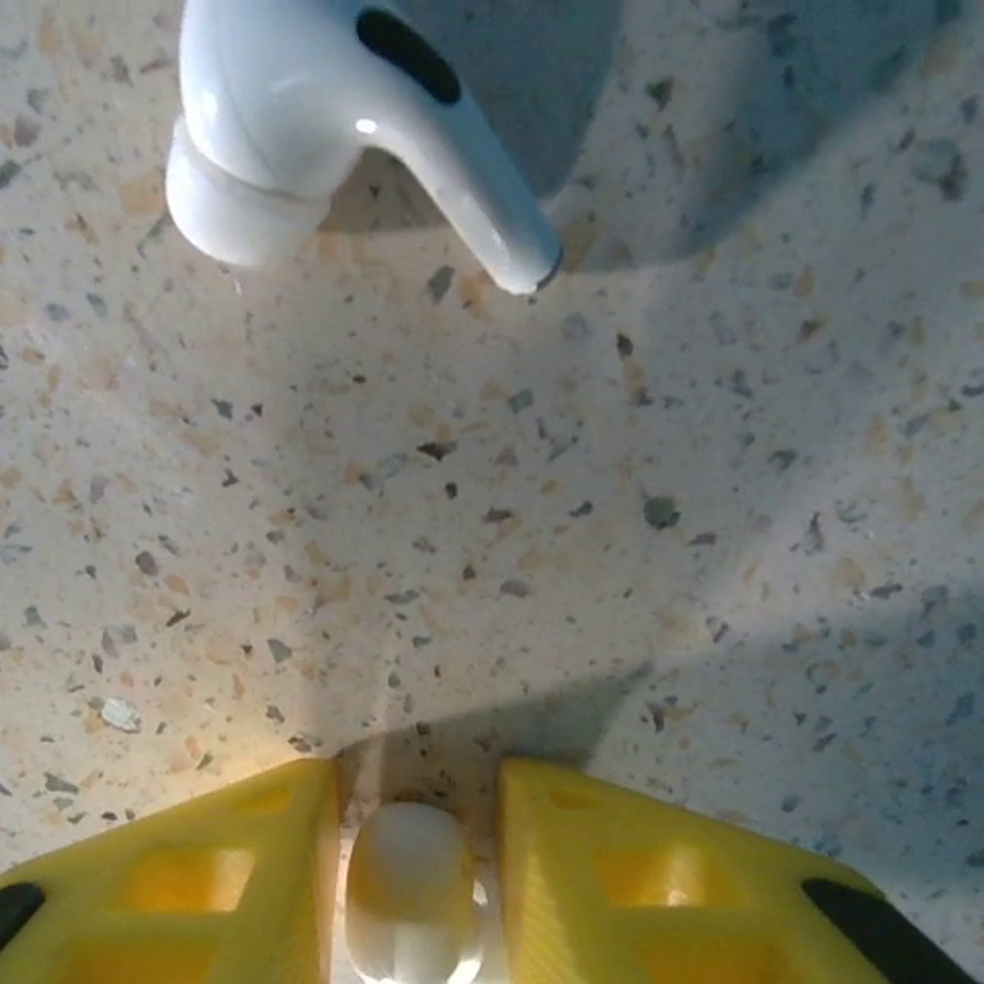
wrist view, how much up or down to line the jaws with the small white earbud at (413, 898)?
=> 0.2 inches down
